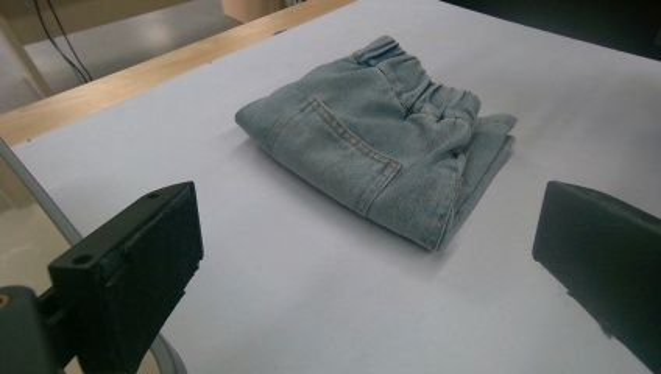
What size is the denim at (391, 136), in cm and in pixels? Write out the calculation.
Real size ≈ 17.9 cm
Endpoints: (300, 78), (481, 195)
Size in the image = √((481 - 300)² + (195 - 78)²) = 216 px
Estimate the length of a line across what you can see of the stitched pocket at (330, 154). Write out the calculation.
Real size ≈ 4.8 cm
Endpoints: (310, 182), (349, 131)
Size in the image = √((349 - 310)² + (182 - 131)²) = 64 px
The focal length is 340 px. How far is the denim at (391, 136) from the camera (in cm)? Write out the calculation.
Depth = focal length · real size / size in the image = 340 · 17.9 / 216 = 28.2 cm
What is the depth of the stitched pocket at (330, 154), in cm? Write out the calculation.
Depth = focal length · real size / size in the image = 340 · 4.8 / 64 = 25.5 cm
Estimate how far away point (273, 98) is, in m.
0.284
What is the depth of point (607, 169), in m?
0.304
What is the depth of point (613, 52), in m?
0.452
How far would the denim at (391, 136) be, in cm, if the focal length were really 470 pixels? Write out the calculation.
Depth = focal length · real size / size in the image = 470 · 17.9 / 216 = 38.9 cm
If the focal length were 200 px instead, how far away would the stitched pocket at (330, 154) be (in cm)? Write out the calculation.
Depth = focal length · real size / size in the image = 200 · 4.8 / 64 = 15.0 cm
